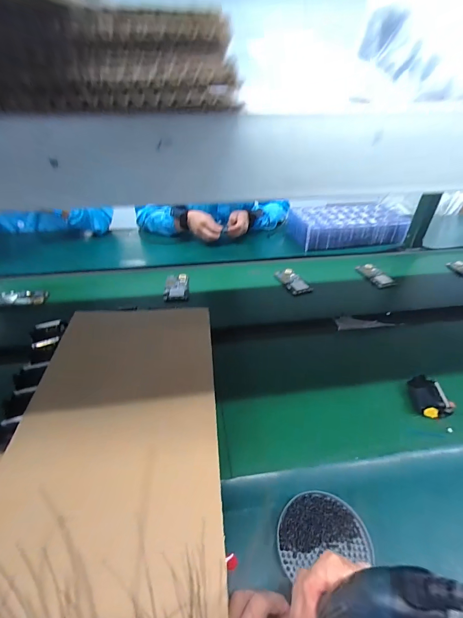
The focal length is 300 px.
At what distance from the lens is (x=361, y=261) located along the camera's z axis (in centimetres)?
100.2

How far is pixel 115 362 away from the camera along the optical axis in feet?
1.78

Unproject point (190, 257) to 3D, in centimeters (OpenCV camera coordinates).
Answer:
(-16.4, -20.8, 119.0)

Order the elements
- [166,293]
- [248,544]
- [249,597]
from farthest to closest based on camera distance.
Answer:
[166,293] → [248,544] → [249,597]

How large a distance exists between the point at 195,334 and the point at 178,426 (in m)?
0.20

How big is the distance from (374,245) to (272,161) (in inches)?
41.03

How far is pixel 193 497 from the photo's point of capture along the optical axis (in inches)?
24.28

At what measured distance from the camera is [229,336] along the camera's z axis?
0.69 metres

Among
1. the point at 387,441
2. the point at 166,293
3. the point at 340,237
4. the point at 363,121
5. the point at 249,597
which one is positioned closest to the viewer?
the point at 363,121

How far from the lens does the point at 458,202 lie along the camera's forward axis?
1388mm

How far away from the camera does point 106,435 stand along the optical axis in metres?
0.54

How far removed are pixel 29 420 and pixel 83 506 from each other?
188mm

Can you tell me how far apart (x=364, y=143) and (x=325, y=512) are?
0.43m

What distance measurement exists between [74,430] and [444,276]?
3.522 ft

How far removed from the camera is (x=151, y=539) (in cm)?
55.8

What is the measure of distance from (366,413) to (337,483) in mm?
163

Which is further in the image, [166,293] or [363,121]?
[166,293]

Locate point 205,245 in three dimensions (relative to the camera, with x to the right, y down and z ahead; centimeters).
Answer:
(-10.1, -24.8, 116.3)

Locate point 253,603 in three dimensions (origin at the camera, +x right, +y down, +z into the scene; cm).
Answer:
(2.3, 30.8, 31.0)

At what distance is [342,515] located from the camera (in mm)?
397

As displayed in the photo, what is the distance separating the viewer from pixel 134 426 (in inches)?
22.69

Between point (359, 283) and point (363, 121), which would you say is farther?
point (359, 283)
